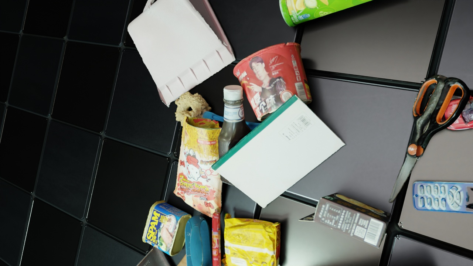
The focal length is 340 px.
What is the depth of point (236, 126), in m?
0.644
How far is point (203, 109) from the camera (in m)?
0.726
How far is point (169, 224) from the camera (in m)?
0.752
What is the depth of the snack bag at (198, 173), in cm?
73.4
